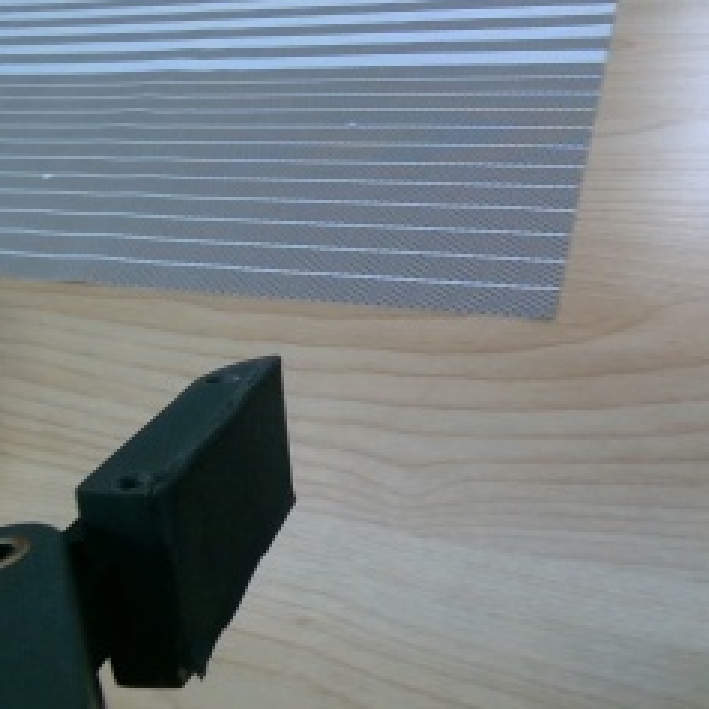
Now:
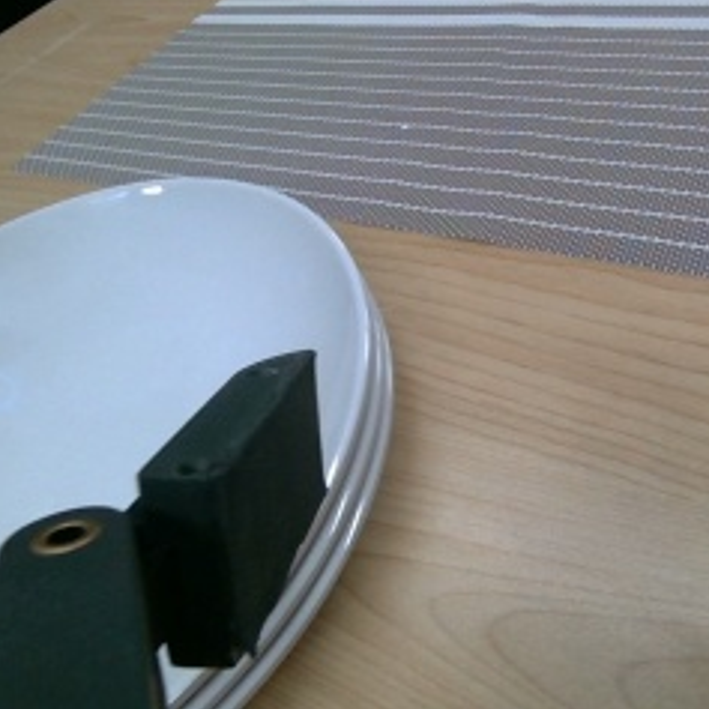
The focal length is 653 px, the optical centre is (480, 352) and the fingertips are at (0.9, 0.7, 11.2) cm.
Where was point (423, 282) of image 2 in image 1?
[19, 322]
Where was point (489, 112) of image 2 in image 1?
[126, 156]
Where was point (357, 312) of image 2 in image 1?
out of view
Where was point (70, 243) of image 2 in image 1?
out of view
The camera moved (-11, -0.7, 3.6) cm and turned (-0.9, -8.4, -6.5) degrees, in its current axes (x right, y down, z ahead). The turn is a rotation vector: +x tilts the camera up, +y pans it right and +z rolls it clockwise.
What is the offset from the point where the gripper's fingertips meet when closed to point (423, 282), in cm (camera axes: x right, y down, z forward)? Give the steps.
Match in image 1: (19, 322)
Lens distortion: small
With the camera's turn undone = (19, 322) rotated by (0.9, 8.4, 6.5) degrees = (155, 272)
Parallax in x = 155 - 423 = -268 px
Pixels from centre = 155 - 480 = -325 px
Depth = (focal length × move right - pixels from centre × move ahead) / parallax = (653 × (-11) - (-325) × 3.6) / (-268) = (-7183 - (-1170)) / (-268) = -6013 / (-268) = 22.4 cm
Right of the camera = (x - centre x) × depth / focal length = (423 - 480) × 22.4 / 653 = -2.0 cm
Down from the camera = (y - centre y) × depth / focal length = (282 - 352) × 22.4 / 653 = -2.4 cm
From the fingertips = (right, down, depth) - fingertips = (-2.0, -2.4, 22.4) - (0.9, 0.7, 11.2) = (-2.9, -3.1, 11.2) cm
Between the fingers? no
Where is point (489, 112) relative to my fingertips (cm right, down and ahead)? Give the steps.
Match in image 1: (126, 156)
Lens distortion: small
With the camera's turn undone = (126, 156) rotated by (0.9, 8.4, 6.5) degrees = (263, 126)
Parallax in x = 263 - 489 = -226 px
Pixels from centre = 263 - 480 = -217 px
Depth = (focal length × move right - pixels from centre × move ahead) / parallax = (653 × (-11) - (-217) × 3.6) / (-226) = (-7183 - (-781.2)) / (-226) = -6401.8 / (-226) = 28.3 cm
Right of the camera = (x - centre x) × depth / focal length = (489 - 480) × 28.3 / 653 = 0.4 cm
Down from the camera = (y - centre y) × depth / focal length = (112 - 352) × 28.3 / 653 = -10.4 cm
From the fingertips = (right, down, depth) - fingertips = (0.4, -10.4, 28.3) - (0.9, 0.7, 11.2) = (-0.5, -11.1, 17.1) cm
Between the fingers? no
